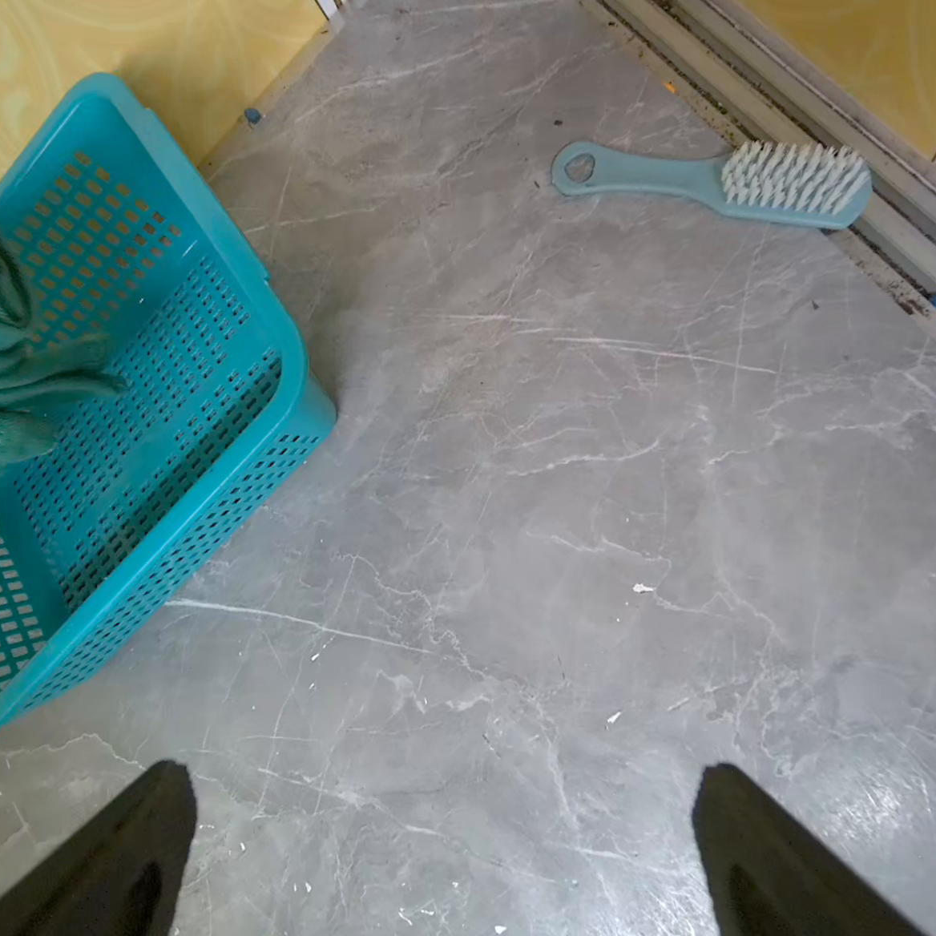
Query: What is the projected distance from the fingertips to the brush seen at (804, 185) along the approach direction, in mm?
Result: Around 248 millimetres.
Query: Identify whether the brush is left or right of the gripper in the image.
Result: Right.
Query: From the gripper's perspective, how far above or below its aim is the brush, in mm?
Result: 92 millimetres up.
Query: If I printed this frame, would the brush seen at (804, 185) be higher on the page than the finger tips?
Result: Yes.
